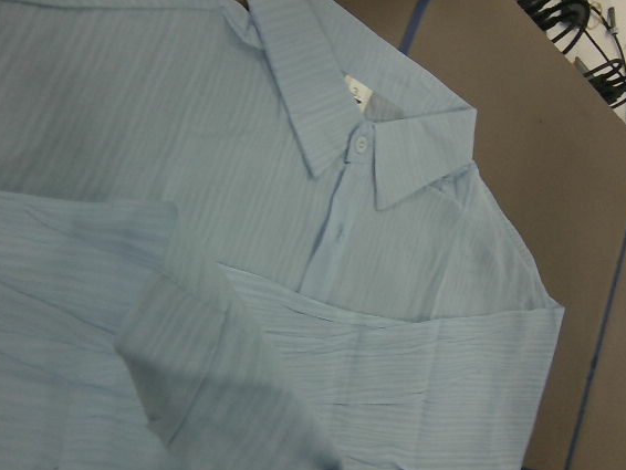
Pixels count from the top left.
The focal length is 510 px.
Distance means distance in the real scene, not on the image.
### how far away is the spot at <469, 386> from the spot at <145, 131>
343 mm

### Please tell me whether the spot at <296, 39> or the spot at <469, 386> is farther from the camera.
the spot at <469, 386>

### is the spot at <513, 410> further away than 200 mm from cam
Answer yes or no.
yes

### Tell me the distance from the viewpoint to the spot at <369, 248>.
386 mm

### Measure how far the spot at <296, 39> and the spot at <369, 248> are from each other.
157 mm

### Range to the spot at <167, 195>?
297 mm

### Depth to the spot at <145, 131>, please.
289 mm

